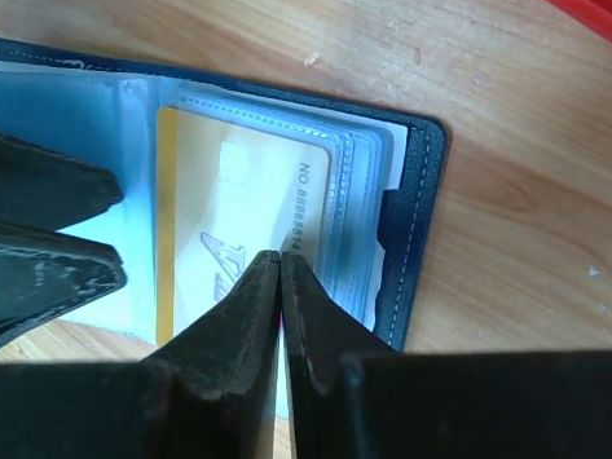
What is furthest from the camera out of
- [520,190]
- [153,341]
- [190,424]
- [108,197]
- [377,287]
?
[153,341]

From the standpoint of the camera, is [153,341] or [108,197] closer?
[108,197]

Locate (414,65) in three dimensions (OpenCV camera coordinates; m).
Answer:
(0.025, -0.038, 0.128)

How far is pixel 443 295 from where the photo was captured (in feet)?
0.483

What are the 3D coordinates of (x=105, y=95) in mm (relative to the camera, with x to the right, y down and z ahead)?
(-59, -40, 160)

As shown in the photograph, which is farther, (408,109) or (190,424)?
(408,109)

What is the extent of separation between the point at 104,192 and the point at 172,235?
2.5 centimetres

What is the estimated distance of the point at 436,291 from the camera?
14.8 centimetres

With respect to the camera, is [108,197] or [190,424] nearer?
[190,424]

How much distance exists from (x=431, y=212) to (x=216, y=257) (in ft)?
0.209

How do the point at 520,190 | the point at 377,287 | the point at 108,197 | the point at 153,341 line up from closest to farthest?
the point at 520,190 < the point at 377,287 < the point at 108,197 < the point at 153,341

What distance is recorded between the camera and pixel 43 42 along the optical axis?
184 mm

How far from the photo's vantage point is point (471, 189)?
0.437 feet

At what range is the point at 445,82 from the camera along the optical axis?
126 millimetres

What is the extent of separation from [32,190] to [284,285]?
0.287 feet

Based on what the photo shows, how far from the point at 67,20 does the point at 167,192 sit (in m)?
0.069

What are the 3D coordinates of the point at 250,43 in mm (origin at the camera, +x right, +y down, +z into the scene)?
(-15, -50, 147)

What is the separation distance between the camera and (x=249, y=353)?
0.082m

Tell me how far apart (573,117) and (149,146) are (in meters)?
0.113

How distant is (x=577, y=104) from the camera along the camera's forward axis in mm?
116

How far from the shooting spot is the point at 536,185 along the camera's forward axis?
126 mm

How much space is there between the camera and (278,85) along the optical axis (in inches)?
5.78
